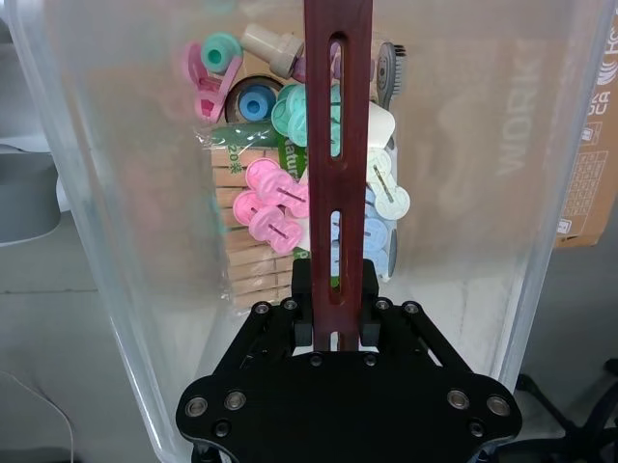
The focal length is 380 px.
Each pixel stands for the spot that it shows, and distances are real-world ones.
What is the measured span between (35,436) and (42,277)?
0.687 meters

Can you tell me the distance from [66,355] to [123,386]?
0.208 metres

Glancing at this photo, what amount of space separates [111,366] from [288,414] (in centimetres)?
134.5

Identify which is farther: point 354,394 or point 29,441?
point 29,441

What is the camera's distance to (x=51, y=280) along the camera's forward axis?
1.085 metres

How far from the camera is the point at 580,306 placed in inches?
50.32

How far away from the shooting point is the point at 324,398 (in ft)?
0.366

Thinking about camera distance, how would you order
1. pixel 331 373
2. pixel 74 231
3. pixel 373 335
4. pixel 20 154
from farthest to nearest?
pixel 74 231, pixel 20 154, pixel 373 335, pixel 331 373

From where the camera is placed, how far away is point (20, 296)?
109.9 centimetres

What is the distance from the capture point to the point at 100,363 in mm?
1221

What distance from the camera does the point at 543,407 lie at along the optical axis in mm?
1487

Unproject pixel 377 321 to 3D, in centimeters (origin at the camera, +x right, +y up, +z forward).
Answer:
(2.8, -3.6, 15.2)

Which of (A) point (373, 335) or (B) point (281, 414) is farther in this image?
(A) point (373, 335)

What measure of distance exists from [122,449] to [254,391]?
1.650 metres

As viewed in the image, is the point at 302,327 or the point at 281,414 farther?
the point at 302,327

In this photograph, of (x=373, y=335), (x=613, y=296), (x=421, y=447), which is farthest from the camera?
(x=613, y=296)

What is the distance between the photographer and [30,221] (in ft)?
1.357

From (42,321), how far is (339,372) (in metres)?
1.323

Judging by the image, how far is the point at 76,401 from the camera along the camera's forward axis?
1.284 m

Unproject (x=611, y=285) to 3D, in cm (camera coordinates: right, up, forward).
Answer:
(101.5, -17.7, 124.9)

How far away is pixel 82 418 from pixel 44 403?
13.1 cm

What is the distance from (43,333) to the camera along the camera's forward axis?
45.52 inches

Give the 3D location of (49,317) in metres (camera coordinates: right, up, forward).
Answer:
(-0.777, -0.260, 1.135)
